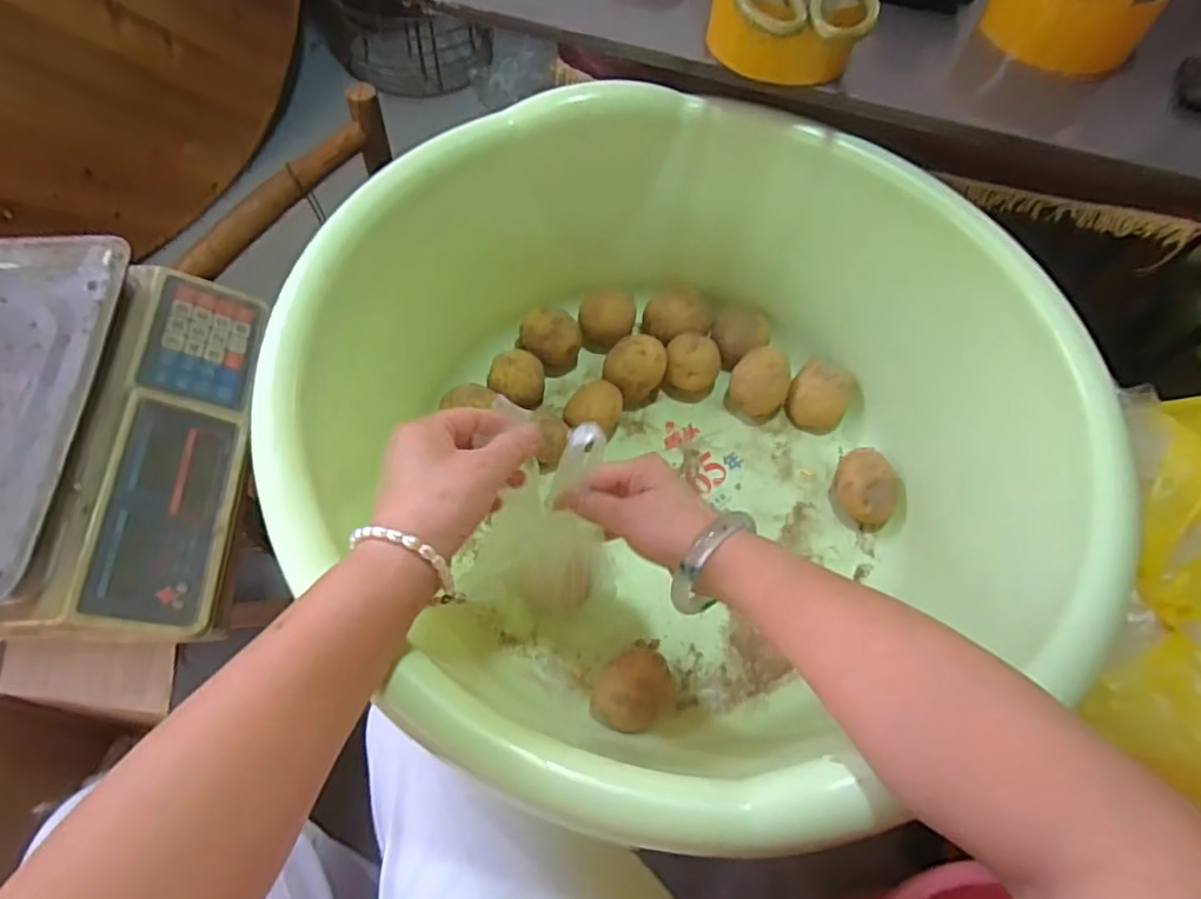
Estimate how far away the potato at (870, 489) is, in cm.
63.4
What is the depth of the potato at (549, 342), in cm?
69.0
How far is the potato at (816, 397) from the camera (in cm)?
67.3
